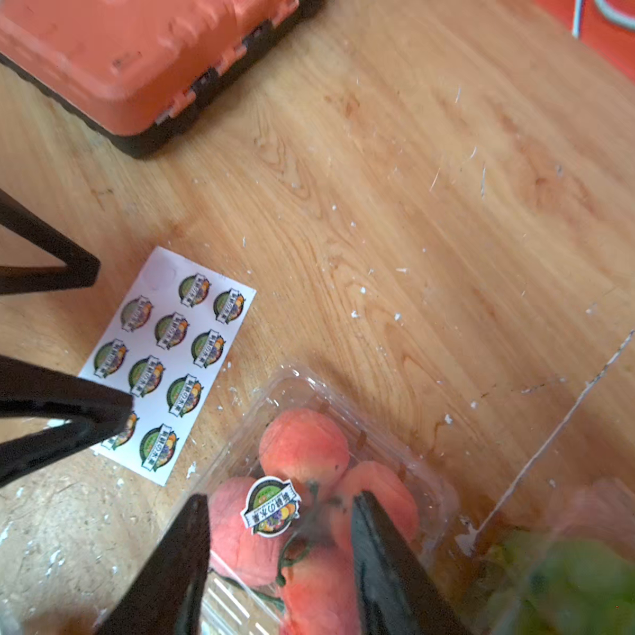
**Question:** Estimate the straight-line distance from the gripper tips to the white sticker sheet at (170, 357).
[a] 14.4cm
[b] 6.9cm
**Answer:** [a]

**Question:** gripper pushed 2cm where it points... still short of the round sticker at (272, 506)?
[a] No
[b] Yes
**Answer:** [b]

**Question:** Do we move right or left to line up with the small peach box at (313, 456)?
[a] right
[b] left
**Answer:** [a]

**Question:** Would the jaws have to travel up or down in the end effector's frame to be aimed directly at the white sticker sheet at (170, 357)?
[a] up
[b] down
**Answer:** [b]

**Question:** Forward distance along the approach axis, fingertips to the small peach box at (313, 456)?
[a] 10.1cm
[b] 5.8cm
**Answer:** [b]

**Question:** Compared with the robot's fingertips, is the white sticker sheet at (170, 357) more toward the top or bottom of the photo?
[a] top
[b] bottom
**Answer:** [a]

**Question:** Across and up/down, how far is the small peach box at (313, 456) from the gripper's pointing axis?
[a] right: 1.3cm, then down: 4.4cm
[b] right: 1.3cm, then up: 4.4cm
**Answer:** [a]

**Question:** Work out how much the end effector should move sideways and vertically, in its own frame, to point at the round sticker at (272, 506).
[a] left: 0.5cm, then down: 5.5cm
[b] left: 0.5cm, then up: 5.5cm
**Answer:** [a]

